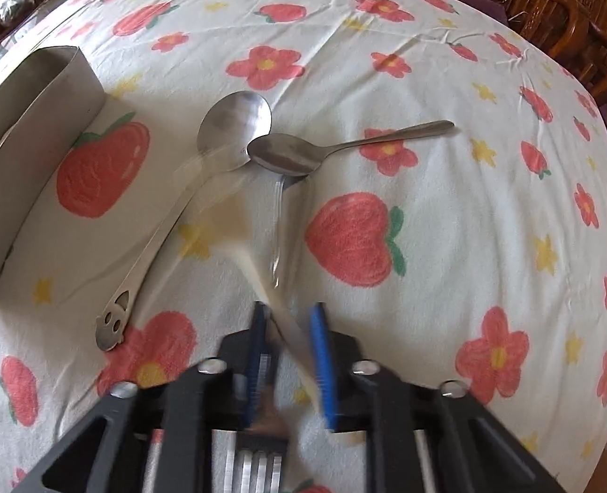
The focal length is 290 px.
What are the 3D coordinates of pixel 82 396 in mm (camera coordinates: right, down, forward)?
(-118, 83, 106)

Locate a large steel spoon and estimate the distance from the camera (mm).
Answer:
(234, 126), 146 mm

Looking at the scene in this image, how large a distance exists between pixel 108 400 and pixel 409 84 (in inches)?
9.70

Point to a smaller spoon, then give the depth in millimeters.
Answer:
(291, 152), 151 millimeters

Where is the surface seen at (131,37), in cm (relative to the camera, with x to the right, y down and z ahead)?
(-17.5, -21.7, 20.0)

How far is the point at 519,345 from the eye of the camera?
0.127 m

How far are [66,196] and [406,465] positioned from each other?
0.218 m

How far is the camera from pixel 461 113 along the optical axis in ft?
0.583

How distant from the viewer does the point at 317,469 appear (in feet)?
0.348

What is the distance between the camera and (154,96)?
169 millimetres

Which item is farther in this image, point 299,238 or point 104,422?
point 299,238

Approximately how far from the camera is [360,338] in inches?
5.00

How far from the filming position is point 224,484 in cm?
10.0

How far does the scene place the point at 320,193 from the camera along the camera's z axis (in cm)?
14.9

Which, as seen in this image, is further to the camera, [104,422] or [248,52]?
[248,52]

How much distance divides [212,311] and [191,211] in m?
0.053

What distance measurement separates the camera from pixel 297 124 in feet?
0.535

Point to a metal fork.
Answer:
[253,478]

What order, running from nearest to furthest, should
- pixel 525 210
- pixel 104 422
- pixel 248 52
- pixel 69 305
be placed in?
1. pixel 104 422
2. pixel 69 305
3. pixel 525 210
4. pixel 248 52

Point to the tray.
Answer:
(9, 122)

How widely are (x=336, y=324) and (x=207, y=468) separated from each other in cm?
9.1
